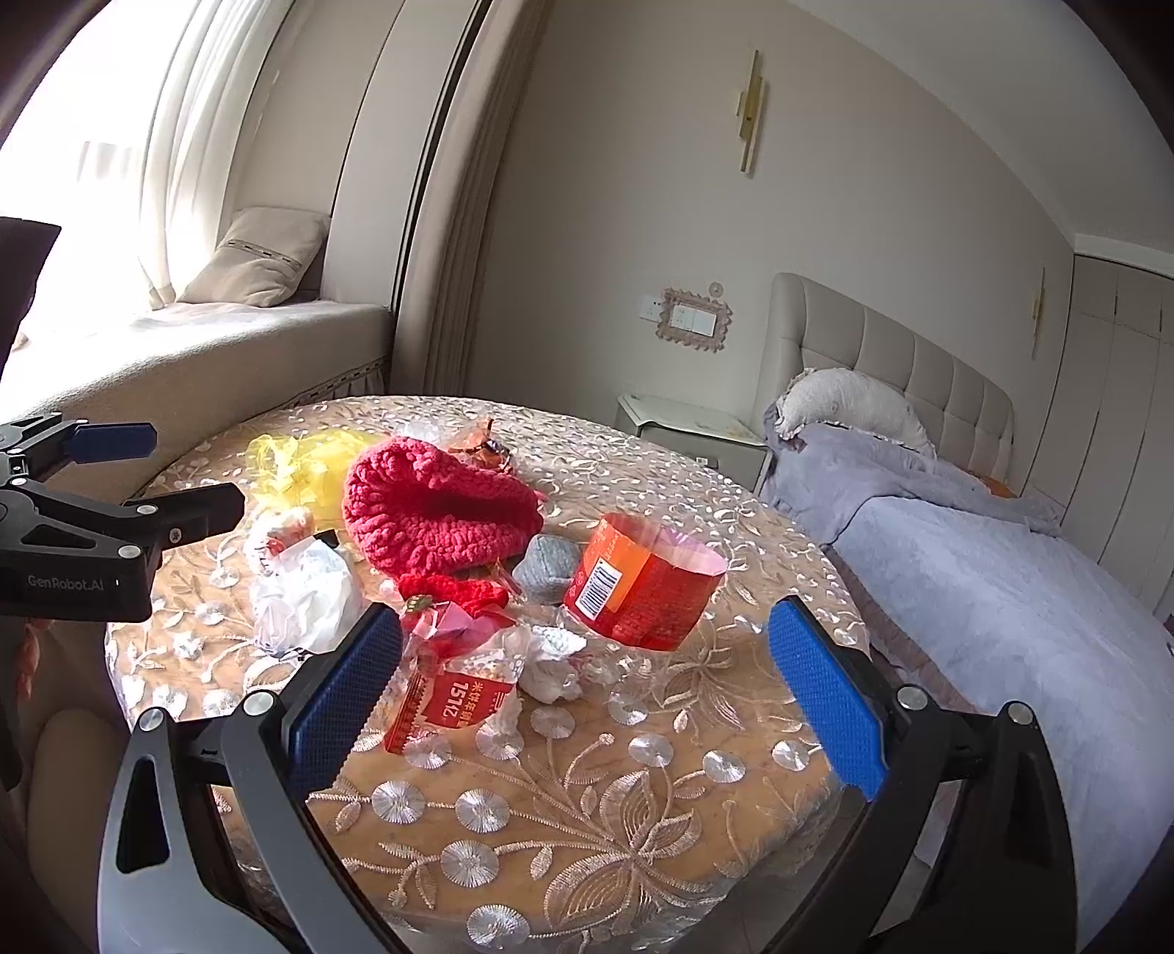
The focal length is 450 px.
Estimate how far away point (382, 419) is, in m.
0.602
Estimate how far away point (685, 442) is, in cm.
137.8
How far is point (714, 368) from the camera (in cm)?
165.1
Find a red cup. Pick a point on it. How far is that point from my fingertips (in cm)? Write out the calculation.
Where the fingertips would meet: pixel (589, 609), depth ~ 12.9 cm
Red cup: pixel (643, 591), depth ~ 22.0 cm
Ahead = object depth - fingertip depth = 22.0 - 12.9 = 9.1 cm
Right of the fingertips ~ 2.8 cm
Down from the fingertips ~ 1.7 cm
Distance = sqrt(ahead**2 + right**2 + down**2) = sqrt(9.1**2 + 2.8**2 + 1.7**2) = 9.7 cm
